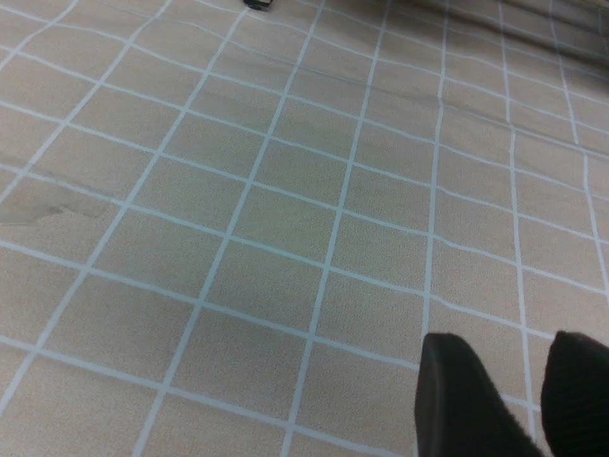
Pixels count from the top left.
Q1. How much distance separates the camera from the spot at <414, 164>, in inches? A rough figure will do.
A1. 13 inches.

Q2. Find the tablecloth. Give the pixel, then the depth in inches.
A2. <232, 209>, 11 inches

